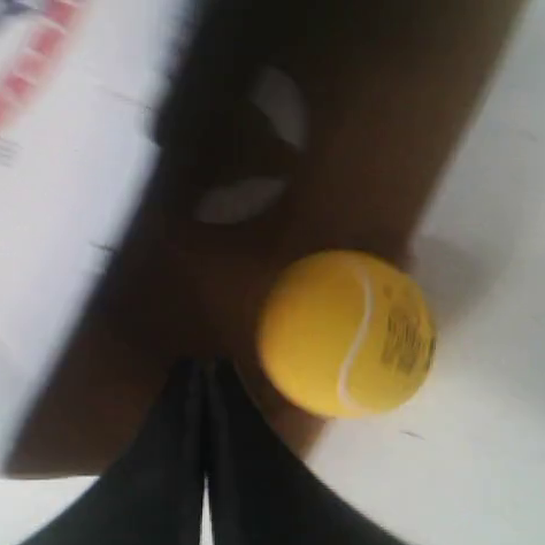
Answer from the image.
- Give the straight-line distance between the ball near (346, 334) and the tool tip. (Unit: meters) Answer in a sentence.
- Measured at the fingertips, my distance to the ball near (346, 334) is 0.069 m.
